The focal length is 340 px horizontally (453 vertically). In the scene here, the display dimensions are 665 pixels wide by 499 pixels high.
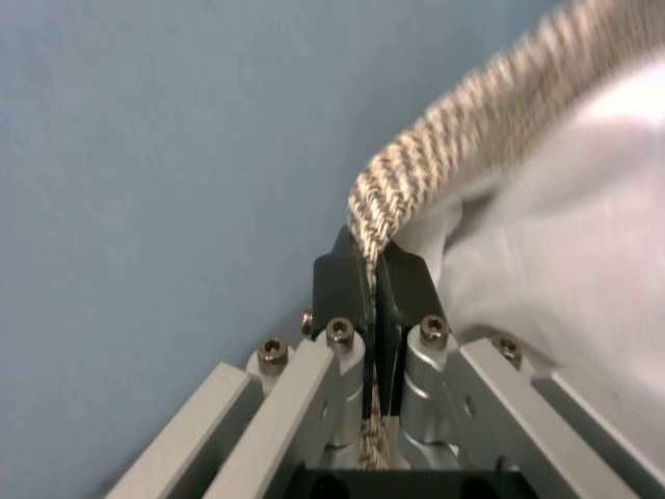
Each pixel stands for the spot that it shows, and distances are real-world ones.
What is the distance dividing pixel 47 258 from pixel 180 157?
0.13 metres

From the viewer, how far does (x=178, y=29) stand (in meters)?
0.33

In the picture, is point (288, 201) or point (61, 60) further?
point (288, 201)

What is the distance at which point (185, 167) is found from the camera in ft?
1.16

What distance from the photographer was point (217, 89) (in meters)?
0.36

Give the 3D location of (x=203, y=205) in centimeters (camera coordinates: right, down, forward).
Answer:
(-13.8, -3.7, 37.1)

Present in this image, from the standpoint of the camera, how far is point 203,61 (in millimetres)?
345

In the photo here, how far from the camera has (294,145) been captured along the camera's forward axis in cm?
42.9

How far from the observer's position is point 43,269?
11.61 inches

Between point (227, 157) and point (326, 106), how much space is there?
146mm

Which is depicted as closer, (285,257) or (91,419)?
(91,419)

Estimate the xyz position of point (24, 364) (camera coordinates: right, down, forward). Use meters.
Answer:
(-0.270, 0.076, 0.299)

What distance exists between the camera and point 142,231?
339mm

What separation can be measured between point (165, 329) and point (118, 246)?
0.274 ft

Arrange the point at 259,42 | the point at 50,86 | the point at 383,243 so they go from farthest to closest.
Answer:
the point at 259,42 > the point at 50,86 > the point at 383,243

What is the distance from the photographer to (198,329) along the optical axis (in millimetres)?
395

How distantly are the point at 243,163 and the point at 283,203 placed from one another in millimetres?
66
